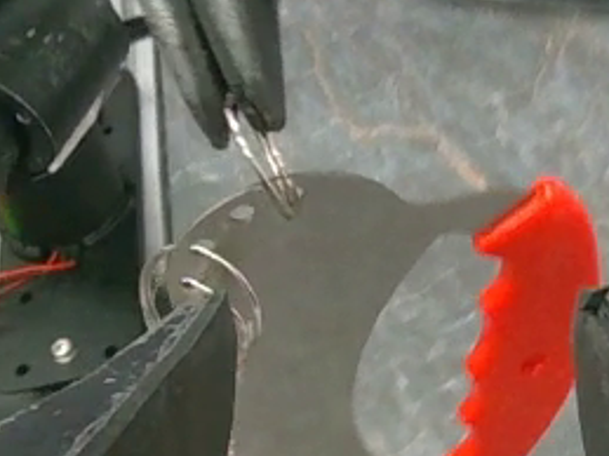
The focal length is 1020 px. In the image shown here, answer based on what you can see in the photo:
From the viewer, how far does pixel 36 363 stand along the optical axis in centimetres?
47.6

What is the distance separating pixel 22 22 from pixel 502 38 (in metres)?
0.273

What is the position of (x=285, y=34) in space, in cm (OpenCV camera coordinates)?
(-0.9, -11.4, 60.0)

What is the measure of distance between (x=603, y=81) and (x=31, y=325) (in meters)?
0.317

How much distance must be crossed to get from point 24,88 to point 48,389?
5.58 inches

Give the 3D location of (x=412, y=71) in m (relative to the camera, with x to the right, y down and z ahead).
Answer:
(0.062, -0.088, 0.565)

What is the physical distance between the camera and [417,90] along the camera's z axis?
55.4cm

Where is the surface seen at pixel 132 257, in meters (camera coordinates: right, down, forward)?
(-0.081, 0.014, 0.504)

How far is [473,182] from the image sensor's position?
1.672ft

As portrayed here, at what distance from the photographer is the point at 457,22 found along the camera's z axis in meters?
0.582

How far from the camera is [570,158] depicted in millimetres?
509

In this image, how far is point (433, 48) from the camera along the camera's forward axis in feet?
1.879

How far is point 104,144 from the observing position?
50.4 cm

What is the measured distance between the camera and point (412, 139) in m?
0.534

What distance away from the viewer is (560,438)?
0.418 metres
